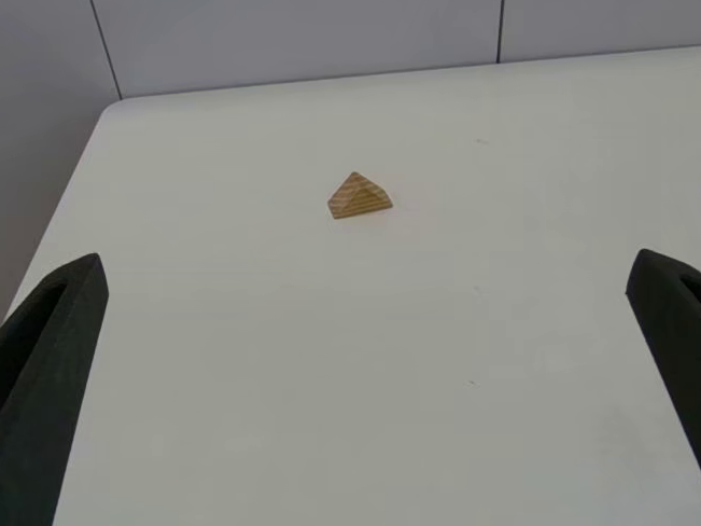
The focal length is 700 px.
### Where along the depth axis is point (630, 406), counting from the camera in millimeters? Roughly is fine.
About 391 mm.

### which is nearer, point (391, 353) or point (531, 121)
It's point (391, 353).

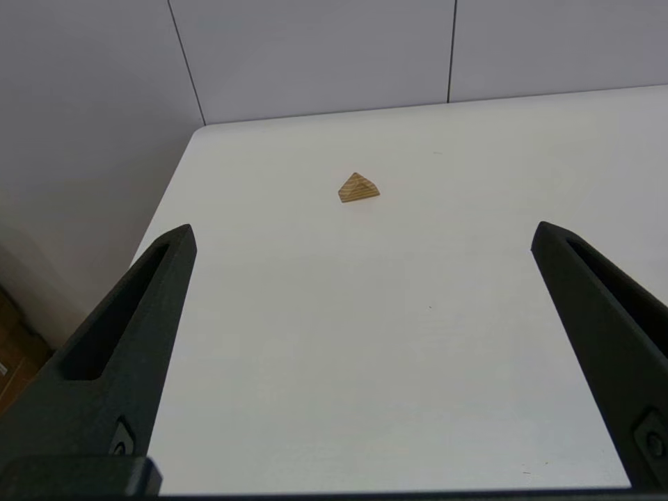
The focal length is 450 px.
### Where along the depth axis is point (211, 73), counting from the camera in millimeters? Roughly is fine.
About 675 mm.

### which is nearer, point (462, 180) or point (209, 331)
It's point (209, 331).

